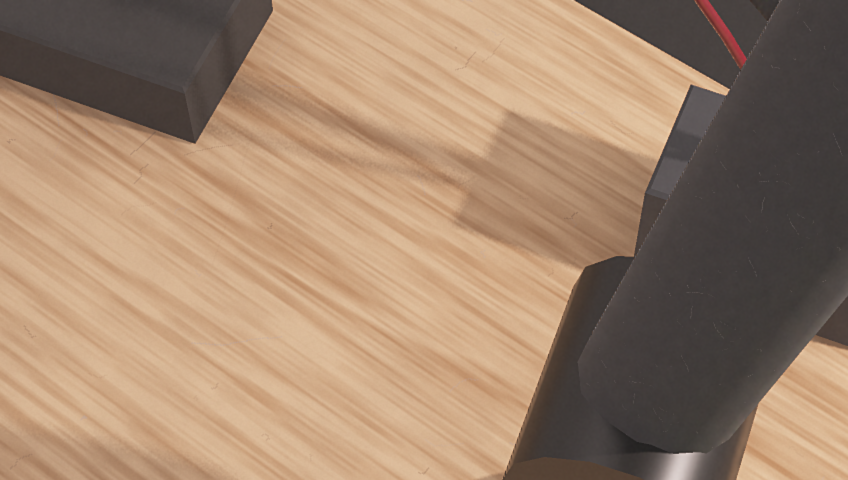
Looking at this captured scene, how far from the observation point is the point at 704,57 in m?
1.96

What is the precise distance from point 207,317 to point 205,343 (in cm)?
1.4

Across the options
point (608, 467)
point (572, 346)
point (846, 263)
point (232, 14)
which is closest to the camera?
point (846, 263)

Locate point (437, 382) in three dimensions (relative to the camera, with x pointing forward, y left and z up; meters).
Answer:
(0.856, -0.006, -0.068)

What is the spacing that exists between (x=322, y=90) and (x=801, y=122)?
0.53 meters

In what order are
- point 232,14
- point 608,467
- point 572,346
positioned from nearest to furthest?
point 608,467 → point 572,346 → point 232,14

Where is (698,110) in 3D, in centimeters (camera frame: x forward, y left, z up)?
(84.5, -12.9, 6.1)

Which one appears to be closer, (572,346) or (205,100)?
(572,346)

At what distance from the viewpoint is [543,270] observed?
34.94 inches

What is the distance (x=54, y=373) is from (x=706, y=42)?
124.0cm

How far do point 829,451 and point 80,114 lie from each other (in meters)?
0.41

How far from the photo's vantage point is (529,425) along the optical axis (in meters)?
0.63

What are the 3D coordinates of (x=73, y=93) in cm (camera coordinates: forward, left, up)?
(93.4, 18.2, 7.6)

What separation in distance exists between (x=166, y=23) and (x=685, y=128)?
267 mm

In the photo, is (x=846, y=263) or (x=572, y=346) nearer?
(x=846, y=263)

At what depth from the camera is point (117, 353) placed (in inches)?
34.09

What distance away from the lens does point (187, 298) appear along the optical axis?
2.892ft

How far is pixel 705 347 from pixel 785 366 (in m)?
0.04

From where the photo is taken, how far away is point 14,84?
3.116ft

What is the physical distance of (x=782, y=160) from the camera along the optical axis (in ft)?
1.49

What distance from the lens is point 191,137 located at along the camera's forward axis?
3.026 ft

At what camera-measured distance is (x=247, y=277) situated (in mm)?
887
